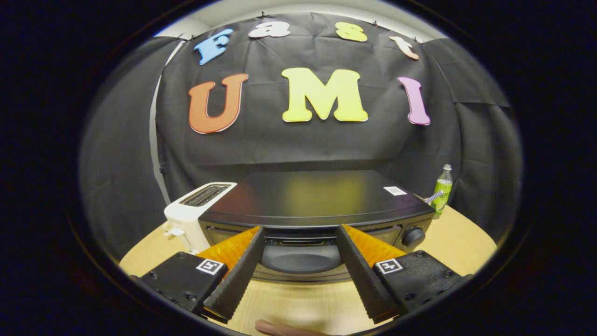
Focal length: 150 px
Of the pair the black toaster oven at [317, 196] and point [381, 167], the one farther out is point [381, 167].
In this image, the depth of the white slot toaster at [193, 216] is roughly 207 millimeters.
The camera is separated from point [218, 71] by 488 millimeters.
The distance from the camera to the round knob at [413, 236] is 146 millimeters.
The z-distance from the camera to point [177, 222] is 199 millimeters.
The camera's distance to point [271, 151] comes out to 550 millimeters.
Relative to the camera, point [346, 173] sits at a depth of 340 millimeters.
The depth of point [194, 211] is 225 millimeters.
